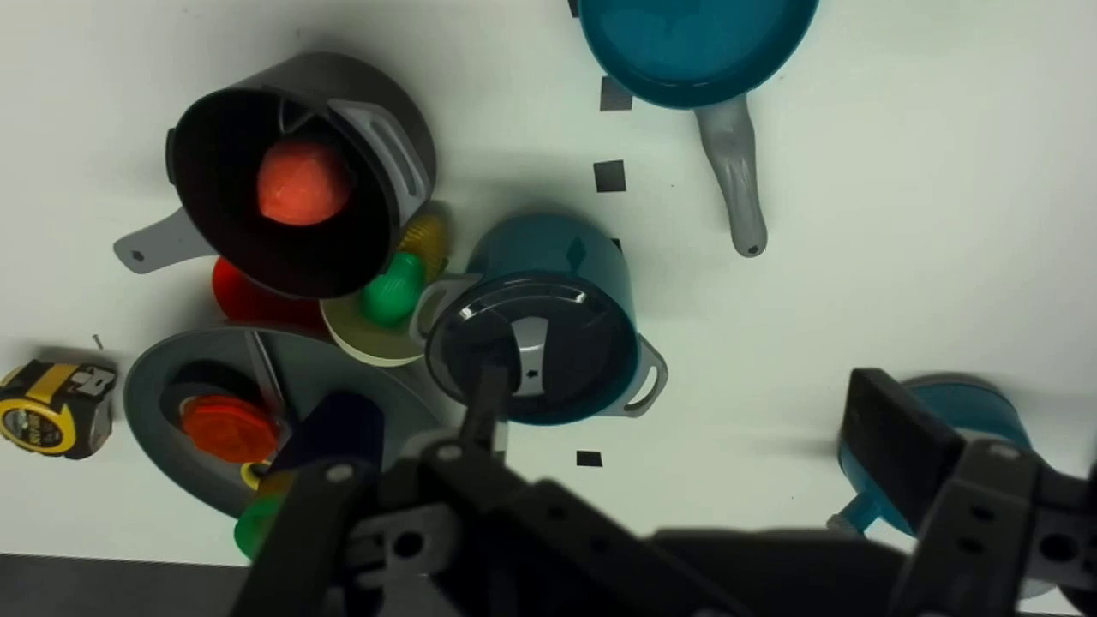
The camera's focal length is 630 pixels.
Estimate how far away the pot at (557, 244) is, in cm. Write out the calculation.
True span ≈ 12.0 cm
Edge pixels: (431, 373), (631, 295)
Apparent span = sqrt((631 - 431)^2 + (373 - 295)^2) = 215 px
Depth = focal length * true span / apparent span = 630 * 12.0 / 215 = 35.2 cm
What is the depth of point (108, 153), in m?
0.39
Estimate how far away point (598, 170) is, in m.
0.37
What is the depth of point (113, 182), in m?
0.40
